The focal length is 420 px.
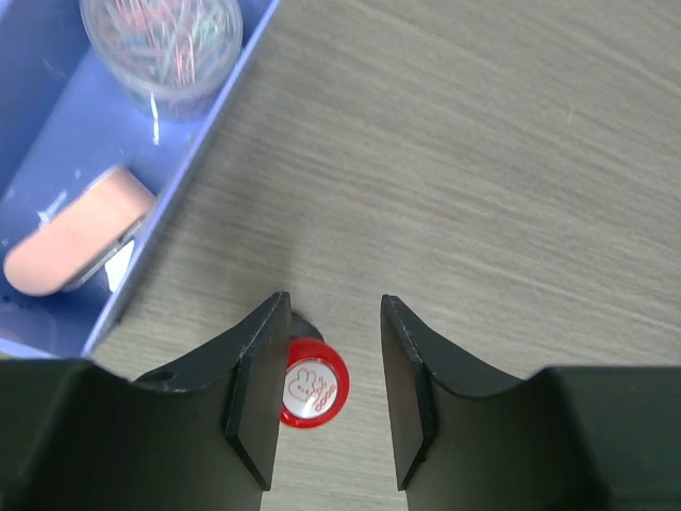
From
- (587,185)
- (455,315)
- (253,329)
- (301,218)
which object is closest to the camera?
(253,329)

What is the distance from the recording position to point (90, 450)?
38 mm

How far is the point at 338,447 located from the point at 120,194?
18.3 centimetres

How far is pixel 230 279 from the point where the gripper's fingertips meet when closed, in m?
0.10

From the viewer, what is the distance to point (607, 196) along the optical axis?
301 millimetres

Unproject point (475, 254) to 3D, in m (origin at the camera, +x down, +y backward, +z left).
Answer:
(0.000, -0.271, -0.087)

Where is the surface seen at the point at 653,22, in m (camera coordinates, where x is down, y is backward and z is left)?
(-0.175, -0.312, -0.235)

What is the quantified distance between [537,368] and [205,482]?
0.895 ft

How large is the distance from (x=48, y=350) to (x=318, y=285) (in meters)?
0.13

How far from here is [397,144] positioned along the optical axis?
10.05 inches

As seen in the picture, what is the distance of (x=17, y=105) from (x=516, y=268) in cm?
29.0

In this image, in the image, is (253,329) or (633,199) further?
(633,199)

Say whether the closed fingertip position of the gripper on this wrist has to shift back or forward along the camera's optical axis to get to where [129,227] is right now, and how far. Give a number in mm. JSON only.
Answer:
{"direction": "forward", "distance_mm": 42}

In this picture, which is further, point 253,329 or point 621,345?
point 621,345

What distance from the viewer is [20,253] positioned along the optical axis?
17.3cm

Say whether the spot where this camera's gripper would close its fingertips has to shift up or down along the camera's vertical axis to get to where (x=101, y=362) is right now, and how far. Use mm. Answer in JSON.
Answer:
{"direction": "down", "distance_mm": 37}

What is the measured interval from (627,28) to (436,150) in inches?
7.36

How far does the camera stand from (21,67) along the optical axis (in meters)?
0.18

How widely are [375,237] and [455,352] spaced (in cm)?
16.3

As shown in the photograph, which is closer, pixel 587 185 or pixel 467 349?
pixel 467 349

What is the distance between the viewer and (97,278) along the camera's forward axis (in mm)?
209

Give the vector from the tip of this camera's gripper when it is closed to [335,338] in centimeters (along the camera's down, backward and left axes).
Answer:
(3.1, -9.6, 0.1)

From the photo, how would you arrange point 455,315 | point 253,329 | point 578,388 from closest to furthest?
1. point 578,388
2. point 253,329
3. point 455,315

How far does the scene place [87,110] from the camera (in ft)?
0.68

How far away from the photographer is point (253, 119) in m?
0.23

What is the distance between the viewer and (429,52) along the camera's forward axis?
0.855 ft

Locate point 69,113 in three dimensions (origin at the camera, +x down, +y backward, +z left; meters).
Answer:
(-0.071, -0.206, 0.136)
